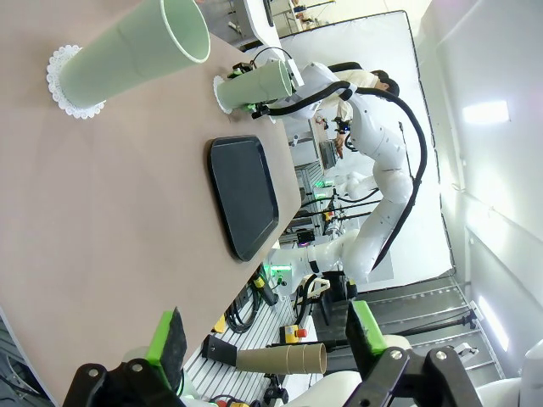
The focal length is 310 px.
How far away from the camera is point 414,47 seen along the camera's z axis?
329.9 centimetres

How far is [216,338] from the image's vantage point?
713 mm

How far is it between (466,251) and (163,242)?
468.3 centimetres

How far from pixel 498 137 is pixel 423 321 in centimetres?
274.8

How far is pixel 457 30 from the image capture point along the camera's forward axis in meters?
2.533

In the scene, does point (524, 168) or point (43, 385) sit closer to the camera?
point (43, 385)

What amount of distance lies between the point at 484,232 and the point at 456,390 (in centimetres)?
404.8

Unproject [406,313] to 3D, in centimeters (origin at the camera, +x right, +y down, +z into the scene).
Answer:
(208.2, 161.7, 418.2)

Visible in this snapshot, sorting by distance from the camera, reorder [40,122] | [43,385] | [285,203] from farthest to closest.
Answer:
[285,203]
[40,122]
[43,385]

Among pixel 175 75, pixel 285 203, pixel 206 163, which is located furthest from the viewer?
pixel 285 203

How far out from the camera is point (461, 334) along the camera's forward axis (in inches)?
126.03

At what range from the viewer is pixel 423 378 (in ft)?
0.271

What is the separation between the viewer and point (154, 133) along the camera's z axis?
42.9 centimetres

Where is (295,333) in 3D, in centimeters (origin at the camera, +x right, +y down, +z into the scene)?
(10.3, 51.5, 117.8)

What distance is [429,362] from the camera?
0.083 m

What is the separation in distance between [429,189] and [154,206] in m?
4.496

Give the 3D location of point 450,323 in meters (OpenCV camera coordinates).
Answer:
(0.510, 0.328, 0.719)

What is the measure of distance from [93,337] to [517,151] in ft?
10.322

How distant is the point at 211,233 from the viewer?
54.3cm

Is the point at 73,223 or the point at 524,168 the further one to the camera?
the point at 524,168

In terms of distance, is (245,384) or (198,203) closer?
(198,203)

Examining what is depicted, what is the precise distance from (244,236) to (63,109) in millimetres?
467

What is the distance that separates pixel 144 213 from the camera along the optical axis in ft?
1.253
